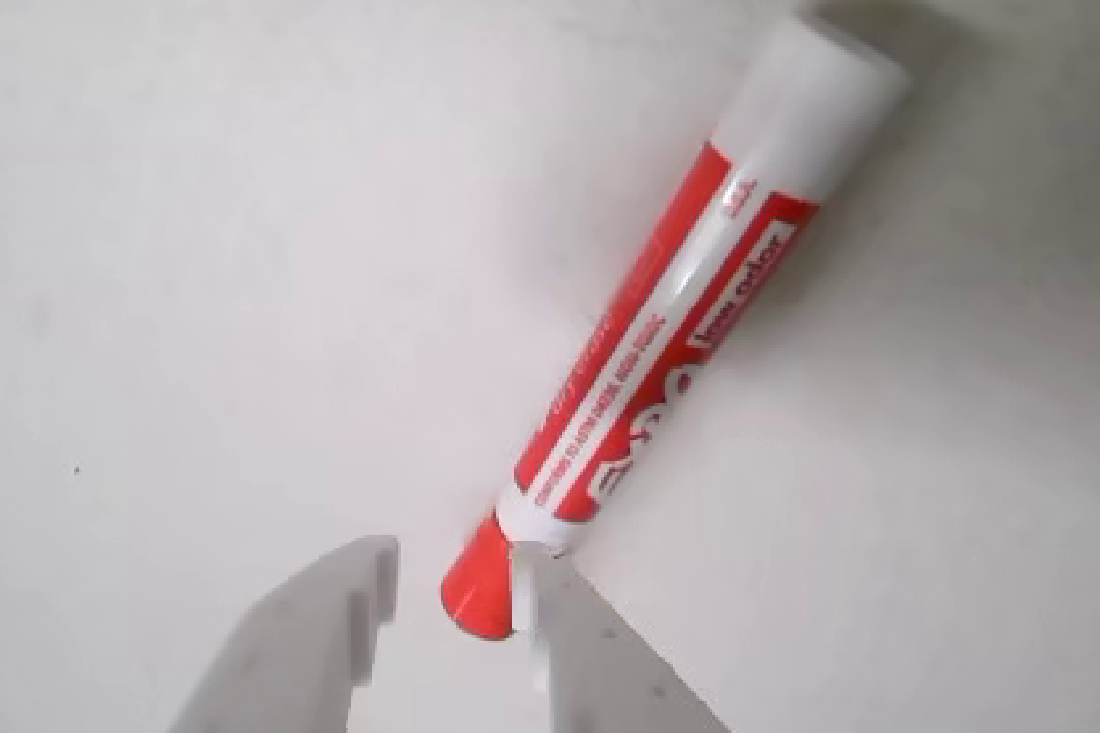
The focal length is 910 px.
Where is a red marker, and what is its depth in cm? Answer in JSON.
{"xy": [819, 90], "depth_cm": 10.1}
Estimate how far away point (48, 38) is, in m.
0.130
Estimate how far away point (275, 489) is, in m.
0.168
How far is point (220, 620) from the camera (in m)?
0.192
